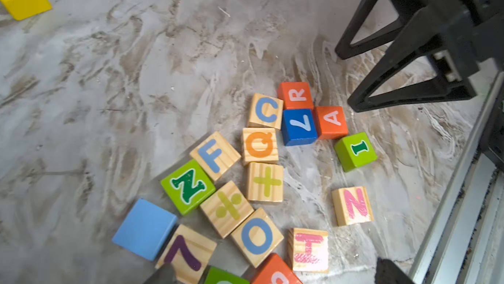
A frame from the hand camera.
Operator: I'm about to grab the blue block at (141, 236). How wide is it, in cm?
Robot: Around 3.0 cm.
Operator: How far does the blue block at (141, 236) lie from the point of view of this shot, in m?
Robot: Around 0.164 m.
